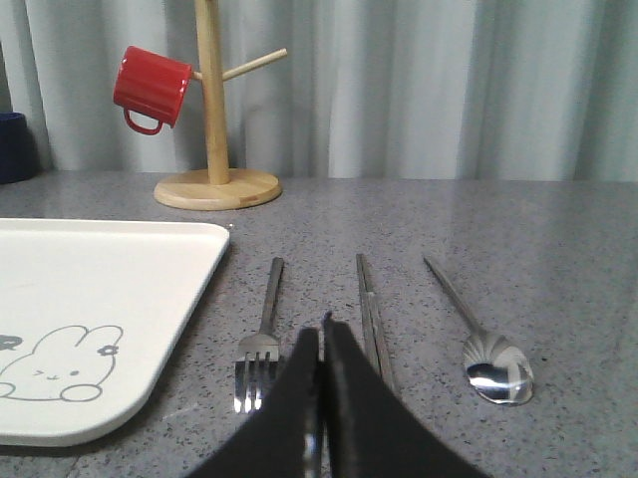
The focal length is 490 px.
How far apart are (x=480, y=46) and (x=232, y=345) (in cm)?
49.1

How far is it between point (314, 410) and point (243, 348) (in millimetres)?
217

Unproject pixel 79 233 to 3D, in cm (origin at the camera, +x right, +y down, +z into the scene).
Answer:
(-22.0, 0.6, 46.0)

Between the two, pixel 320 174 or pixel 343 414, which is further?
pixel 320 174

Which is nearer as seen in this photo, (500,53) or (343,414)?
(343,414)

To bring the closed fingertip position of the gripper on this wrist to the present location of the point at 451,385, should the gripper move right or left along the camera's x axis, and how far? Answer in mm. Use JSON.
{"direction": "right", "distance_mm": 71}

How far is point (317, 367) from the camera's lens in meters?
0.092

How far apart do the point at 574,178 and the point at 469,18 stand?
26.0 cm

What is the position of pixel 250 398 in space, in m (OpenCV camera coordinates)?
(-0.034, 0.089, 0.255)

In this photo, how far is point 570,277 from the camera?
1.295 ft

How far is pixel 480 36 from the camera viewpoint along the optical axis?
0.600m

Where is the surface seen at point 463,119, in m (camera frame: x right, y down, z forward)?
(0.191, -0.139, 0.638)

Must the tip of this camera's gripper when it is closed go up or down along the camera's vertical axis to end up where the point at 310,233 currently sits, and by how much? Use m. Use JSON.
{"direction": "up", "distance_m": 0.026}

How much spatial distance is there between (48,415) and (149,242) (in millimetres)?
220

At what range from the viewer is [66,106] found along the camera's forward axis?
0.669 meters

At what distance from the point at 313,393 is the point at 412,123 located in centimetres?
60.2

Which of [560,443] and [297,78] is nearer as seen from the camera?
[560,443]

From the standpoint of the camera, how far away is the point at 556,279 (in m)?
0.391

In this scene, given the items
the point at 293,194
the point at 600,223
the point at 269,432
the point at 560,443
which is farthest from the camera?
the point at 293,194

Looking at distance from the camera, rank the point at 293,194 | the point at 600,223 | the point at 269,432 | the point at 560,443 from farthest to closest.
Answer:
the point at 293,194
the point at 600,223
the point at 560,443
the point at 269,432

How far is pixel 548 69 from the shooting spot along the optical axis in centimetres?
61.2

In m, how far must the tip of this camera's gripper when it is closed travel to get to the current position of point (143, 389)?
0.160

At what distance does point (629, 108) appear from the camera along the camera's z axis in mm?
626

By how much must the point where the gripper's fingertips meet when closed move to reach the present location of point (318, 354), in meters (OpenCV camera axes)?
(-0.002, -0.006, -0.018)

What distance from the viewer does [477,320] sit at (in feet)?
1.084

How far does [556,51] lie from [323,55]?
0.933 feet

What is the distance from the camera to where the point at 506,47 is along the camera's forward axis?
1.998 ft
